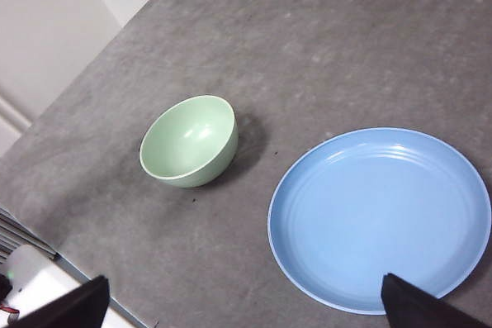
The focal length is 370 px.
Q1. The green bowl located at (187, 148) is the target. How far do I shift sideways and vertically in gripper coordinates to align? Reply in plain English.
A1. To center the green bowl located at (187, 148) on the tool axis, the gripper moves 0.083 m to the left and 0.056 m down.

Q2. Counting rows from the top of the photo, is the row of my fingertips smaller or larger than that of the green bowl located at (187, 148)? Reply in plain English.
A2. The row number is larger for the fingertips.

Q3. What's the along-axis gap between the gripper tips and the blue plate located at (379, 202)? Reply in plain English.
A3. Still 0.247 m.

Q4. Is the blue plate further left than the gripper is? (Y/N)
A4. N

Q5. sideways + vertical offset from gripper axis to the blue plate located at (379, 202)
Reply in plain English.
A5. Shift 0.136 m to the right and 0.070 m down.

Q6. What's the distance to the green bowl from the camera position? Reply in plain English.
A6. The green bowl sits about 0.535 m away.

